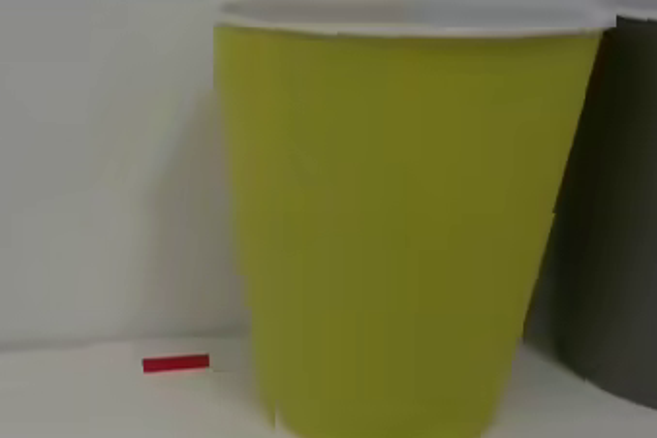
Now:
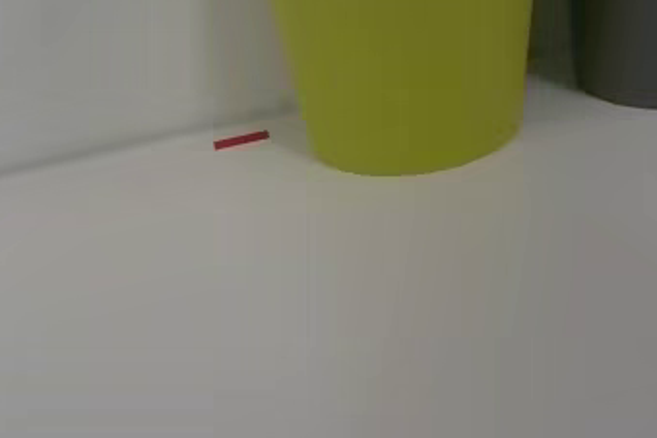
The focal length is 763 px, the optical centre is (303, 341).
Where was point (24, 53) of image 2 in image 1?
out of view
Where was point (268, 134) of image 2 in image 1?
[209, 361]
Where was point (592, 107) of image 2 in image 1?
[580, 389]
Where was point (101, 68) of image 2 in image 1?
[22, 259]
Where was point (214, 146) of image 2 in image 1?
[143, 365]
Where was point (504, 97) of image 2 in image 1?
[496, 380]
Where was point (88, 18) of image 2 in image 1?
[15, 203]
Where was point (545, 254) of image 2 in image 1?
out of view
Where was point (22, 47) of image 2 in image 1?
out of view
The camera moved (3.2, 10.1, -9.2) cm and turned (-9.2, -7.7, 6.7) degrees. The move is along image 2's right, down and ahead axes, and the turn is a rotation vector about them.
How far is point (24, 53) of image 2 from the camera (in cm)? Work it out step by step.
Same point in image 1: out of view, so can't triangulate
Depth by eye ≈ 60.1 cm
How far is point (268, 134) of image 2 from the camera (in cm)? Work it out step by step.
Same point in image 1: (209, 361)
Lens distortion: small
With the camera's turn undone = (209, 361) rotated by (9.2, 7.7, -6.7) degrees = (307, 243)
Disparity in y = 243 − 134 = 109 px
Pixels from centre = 243 − 341 = -98 px
Depth = (focal length × move down − pixels from centre × move ahead) / disparity = (763 × 10.1 − (-98) × (-9.2)) / 109 = (7706.3 − 901.6) / 109 = 6804.7 / 109 = 62.4 cm
